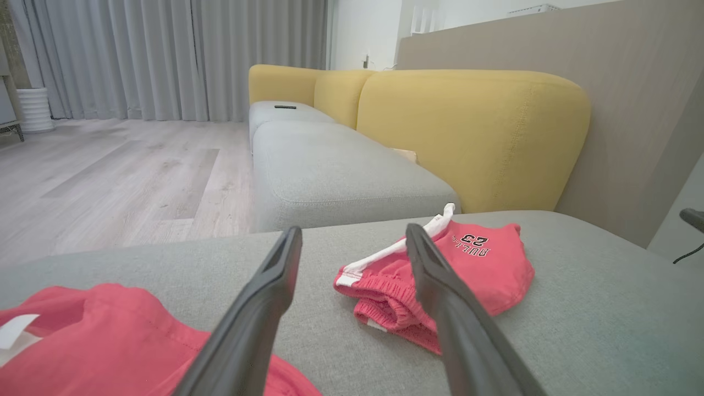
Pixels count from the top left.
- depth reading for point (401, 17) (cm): 167
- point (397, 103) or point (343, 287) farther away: point (397, 103)
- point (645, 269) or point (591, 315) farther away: point (645, 269)
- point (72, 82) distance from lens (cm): 265
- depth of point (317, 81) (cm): 254
